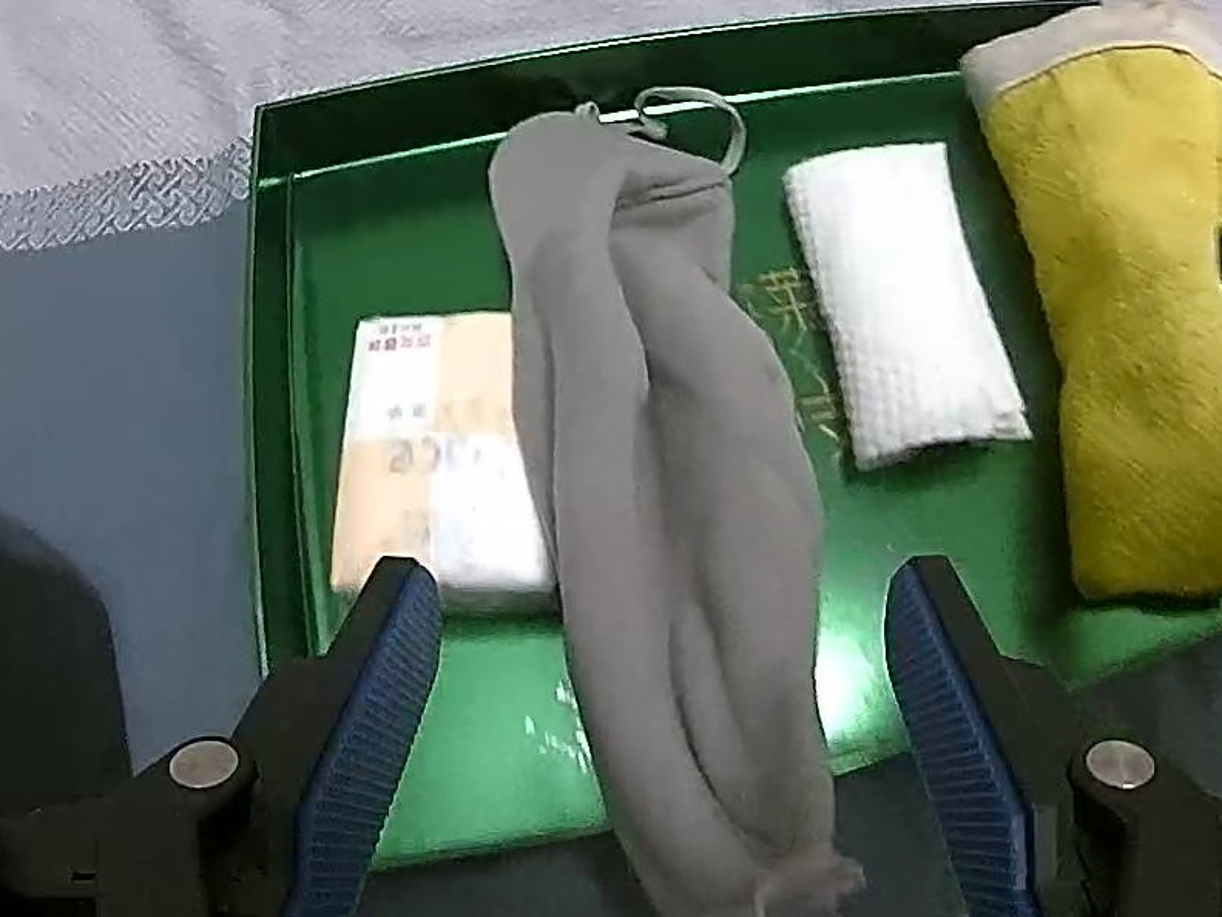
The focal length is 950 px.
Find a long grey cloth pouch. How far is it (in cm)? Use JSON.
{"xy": [664, 468], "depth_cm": 20.0}
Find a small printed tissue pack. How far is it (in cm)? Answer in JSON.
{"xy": [431, 456], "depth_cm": 21.3}
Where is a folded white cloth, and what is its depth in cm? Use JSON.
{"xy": [903, 301], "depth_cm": 24.5}
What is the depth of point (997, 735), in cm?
8.1
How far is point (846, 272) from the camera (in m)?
0.255
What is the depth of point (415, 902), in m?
0.182
